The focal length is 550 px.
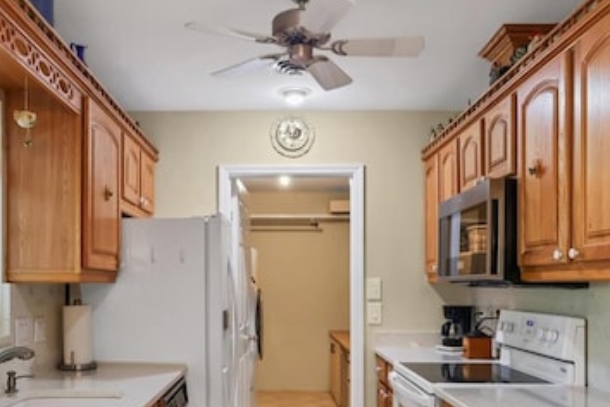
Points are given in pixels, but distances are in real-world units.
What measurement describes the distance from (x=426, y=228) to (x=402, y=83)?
0.94 metres

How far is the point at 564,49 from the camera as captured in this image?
2015mm

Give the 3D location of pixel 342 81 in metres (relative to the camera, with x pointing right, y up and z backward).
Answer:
(0.16, 0.53, -2.54)

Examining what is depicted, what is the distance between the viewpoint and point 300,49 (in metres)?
2.32

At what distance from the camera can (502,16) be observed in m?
2.52

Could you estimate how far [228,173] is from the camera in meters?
3.66

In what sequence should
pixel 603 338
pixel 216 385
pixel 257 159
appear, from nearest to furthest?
1. pixel 603 338
2. pixel 216 385
3. pixel 257 159

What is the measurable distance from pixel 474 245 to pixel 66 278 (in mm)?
1797

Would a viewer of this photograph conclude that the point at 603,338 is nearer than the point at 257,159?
Yes

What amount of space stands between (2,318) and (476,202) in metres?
2.08

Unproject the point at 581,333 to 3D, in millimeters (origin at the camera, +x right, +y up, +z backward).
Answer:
(1106, -527, -2229)

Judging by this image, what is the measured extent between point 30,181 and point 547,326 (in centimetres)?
231

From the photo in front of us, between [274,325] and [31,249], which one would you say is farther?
[274,325]

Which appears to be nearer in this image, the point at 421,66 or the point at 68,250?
the point at 68,250

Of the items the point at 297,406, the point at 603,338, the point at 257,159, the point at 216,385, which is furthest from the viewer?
the point at 297,406

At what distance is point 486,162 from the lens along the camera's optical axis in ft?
8.87

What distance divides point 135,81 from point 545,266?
233cm

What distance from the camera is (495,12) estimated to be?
2.49 meters

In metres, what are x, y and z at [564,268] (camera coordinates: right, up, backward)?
(0.90, -0.23, -1.97)

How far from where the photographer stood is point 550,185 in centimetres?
207

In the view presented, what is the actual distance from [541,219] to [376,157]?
1.73 m

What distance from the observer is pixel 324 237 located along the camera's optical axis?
21.7 feet

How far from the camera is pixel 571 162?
75.7 inches
